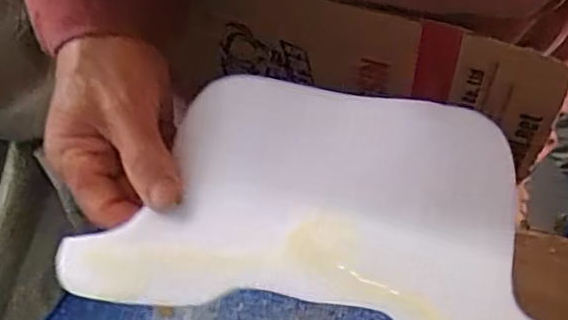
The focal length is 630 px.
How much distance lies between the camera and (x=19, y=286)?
1.590ft

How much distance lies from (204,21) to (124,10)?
4.90 inches

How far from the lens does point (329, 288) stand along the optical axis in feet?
1.096

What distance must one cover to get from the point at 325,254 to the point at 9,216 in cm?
24.8

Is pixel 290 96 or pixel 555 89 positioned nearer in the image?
pixel 290 96

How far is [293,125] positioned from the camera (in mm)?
363

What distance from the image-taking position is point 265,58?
0.524 meters

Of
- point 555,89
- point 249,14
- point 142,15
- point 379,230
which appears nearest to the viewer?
point 379,230

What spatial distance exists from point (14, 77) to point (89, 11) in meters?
0.123

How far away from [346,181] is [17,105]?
0.806ft

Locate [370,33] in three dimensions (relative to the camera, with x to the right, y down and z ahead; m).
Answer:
(0.063, -0.093, 0.456)

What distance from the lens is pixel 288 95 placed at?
36.8cm

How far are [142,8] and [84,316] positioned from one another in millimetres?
232

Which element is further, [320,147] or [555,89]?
[555,89]

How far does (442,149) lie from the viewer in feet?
1.135

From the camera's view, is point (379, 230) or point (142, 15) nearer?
point (379, 230)

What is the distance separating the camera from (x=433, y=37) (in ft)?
1.435

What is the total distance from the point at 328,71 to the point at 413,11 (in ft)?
0.320

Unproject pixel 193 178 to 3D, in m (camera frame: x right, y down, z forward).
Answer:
(-0.049, 0.010, 0.358)

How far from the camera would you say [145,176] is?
353 mm

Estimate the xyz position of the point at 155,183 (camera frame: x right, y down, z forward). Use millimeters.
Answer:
(-68, 13, 353)

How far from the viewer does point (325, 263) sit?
337mm

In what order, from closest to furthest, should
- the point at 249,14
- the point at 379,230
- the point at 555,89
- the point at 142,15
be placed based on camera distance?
the point at 379,230
the point at 142,15
the point at 555,89
the point at 249,14
